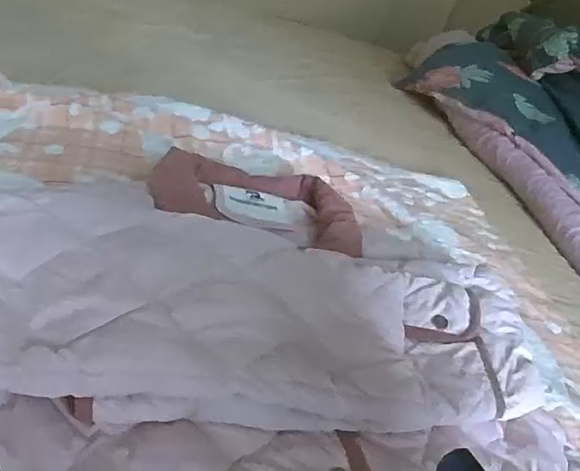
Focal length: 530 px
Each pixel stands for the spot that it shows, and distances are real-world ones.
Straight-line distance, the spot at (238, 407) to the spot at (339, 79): 42.4 in.
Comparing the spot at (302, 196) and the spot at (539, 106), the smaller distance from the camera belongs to the spot at (302, 196).
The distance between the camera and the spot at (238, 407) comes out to 12.9 in.
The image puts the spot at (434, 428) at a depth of 15.6 in.
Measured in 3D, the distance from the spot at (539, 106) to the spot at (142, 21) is 37.9 in.
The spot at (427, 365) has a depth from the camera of 16.4 in.
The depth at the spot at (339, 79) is 50.0 in.
